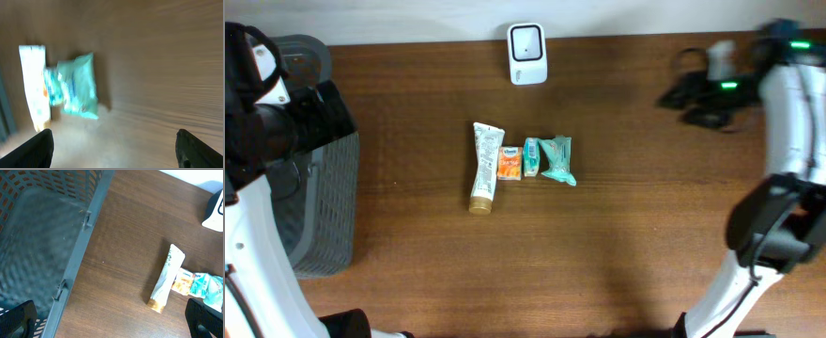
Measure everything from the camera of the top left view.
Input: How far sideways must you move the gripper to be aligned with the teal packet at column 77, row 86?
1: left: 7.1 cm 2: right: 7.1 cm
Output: 1
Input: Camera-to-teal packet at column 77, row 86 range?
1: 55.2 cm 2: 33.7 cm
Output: 2
